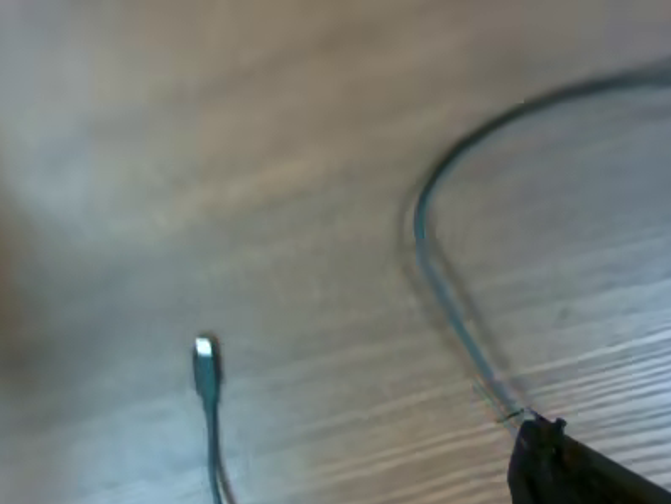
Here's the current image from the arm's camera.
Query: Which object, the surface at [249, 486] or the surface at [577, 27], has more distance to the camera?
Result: surface at [249, 486]
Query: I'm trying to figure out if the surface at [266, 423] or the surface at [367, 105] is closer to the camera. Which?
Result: surface at [367, 105]
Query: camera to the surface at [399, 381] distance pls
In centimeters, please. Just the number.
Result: 27.8
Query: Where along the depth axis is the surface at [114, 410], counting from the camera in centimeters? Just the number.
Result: 27.6
